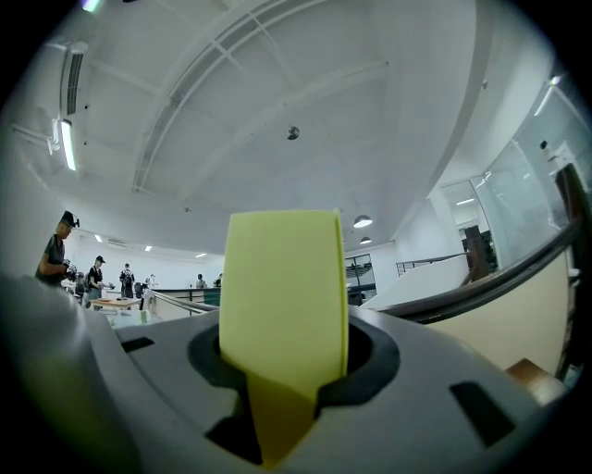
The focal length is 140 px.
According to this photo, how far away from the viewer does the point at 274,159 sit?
267.8 cm

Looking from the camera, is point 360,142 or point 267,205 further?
point 267,205

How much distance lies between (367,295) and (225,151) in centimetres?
763.8

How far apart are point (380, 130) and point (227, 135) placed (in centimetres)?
283.1

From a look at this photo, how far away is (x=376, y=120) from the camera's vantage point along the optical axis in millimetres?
1898

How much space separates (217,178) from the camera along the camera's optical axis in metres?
2.879

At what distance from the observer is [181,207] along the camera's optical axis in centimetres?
335.0

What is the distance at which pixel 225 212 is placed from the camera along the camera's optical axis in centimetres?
440.4

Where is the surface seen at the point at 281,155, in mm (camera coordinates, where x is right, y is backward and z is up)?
(-312, -2615, 1597)

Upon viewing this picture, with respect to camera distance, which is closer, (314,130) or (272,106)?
(272,106)

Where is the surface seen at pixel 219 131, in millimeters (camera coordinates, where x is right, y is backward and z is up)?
(-1307, -1868, 1736)

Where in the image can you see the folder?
(282,296)

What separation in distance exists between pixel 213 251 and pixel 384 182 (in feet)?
18.709

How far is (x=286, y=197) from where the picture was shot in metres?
4.033

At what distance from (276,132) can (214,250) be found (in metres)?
3.907

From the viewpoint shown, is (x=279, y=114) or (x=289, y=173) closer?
(x=279, y=114)

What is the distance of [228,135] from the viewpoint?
1980mm

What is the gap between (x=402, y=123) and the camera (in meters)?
1.592
